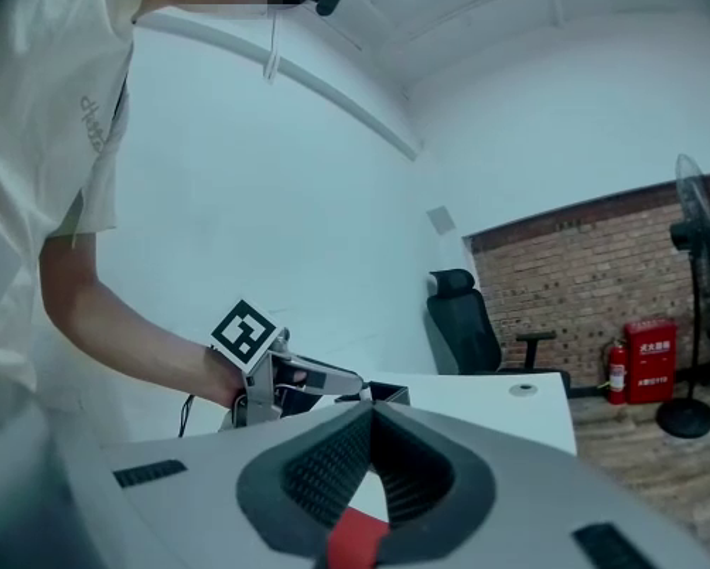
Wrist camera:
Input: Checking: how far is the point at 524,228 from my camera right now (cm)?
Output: About 129.7cm.
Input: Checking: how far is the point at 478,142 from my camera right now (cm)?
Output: About 136.7cm.
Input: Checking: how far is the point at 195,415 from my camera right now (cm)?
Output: About 35.0cm.
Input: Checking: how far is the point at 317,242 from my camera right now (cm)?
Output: About 71.9cm.
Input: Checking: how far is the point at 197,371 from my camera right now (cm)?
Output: About 20.1cm.
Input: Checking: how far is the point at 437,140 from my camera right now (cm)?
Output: About 159.8cm.
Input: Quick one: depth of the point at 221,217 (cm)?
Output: About 50.4cm.
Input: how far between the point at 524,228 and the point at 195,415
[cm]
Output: About 196.8cm.
